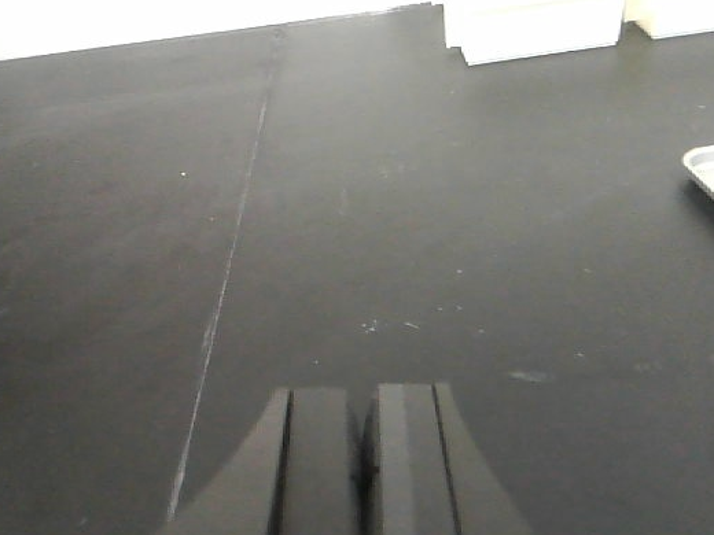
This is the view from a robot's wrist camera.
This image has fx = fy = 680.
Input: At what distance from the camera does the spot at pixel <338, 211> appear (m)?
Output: That's 0.431 meters.
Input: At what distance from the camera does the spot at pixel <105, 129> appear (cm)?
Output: Estimated at 59.3 centimeters.
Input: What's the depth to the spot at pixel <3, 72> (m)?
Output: Depth: 0.754 meters.
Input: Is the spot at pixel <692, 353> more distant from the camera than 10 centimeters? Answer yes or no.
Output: Yes
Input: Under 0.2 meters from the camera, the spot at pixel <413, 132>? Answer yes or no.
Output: No
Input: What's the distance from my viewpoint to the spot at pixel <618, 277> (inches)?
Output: I'd estimate 13.4 inches.
